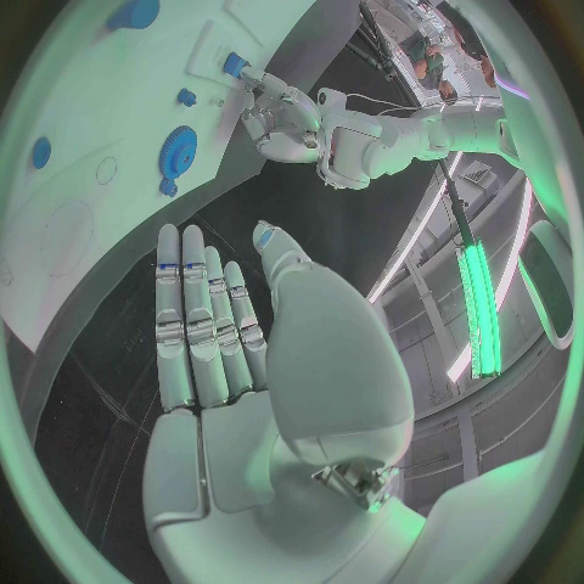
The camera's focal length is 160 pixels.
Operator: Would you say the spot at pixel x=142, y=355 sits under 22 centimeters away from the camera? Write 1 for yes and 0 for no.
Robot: 0
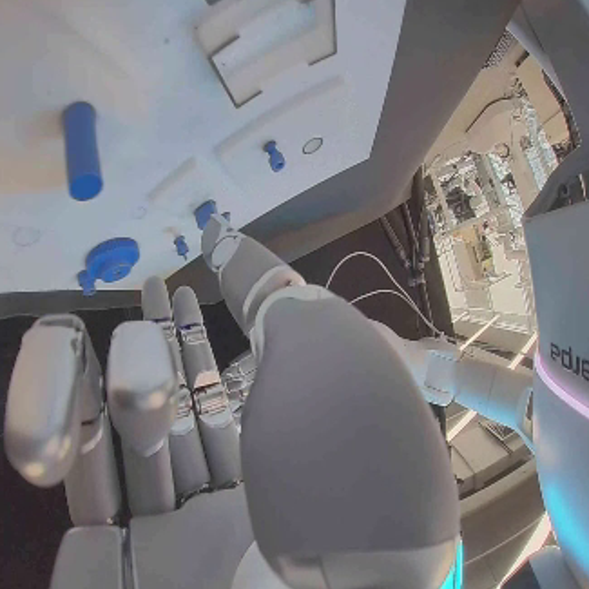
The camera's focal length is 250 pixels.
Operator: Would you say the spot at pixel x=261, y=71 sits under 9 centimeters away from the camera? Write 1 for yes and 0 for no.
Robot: 0
